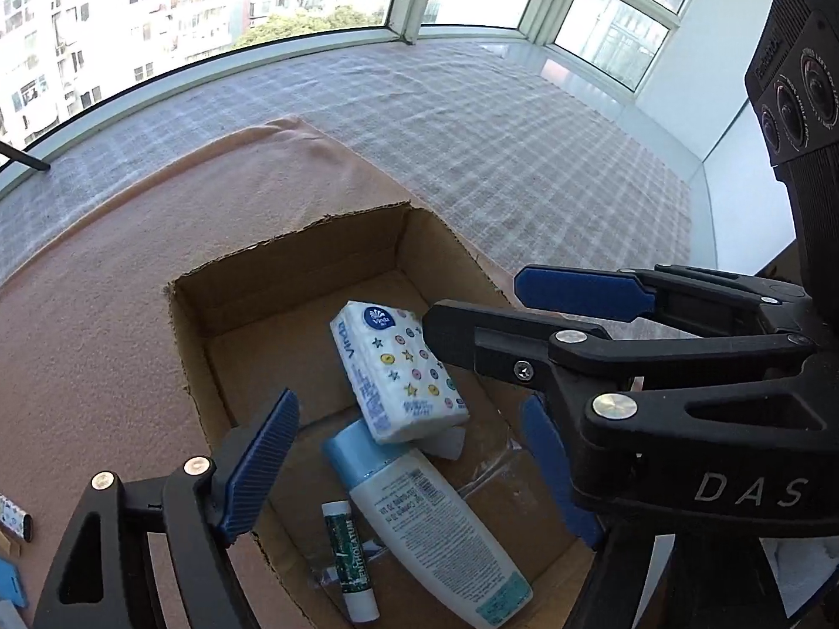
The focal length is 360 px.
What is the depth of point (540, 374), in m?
0.078
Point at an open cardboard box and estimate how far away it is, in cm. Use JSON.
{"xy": [293, 270], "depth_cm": 21.5}
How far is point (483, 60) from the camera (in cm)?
69.4
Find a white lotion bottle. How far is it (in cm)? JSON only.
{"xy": [439, 534], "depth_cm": 14.9}
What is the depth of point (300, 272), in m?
0.220
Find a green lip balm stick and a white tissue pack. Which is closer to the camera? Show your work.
Green lip balm stick: pixel (351, 557), depth ≈ 14.6 cm
White tissue pack: pixel (404, 369), depth ≈ 17.3 cm
Depths: 14.6 < 17.3
Closer: green lip balm stick
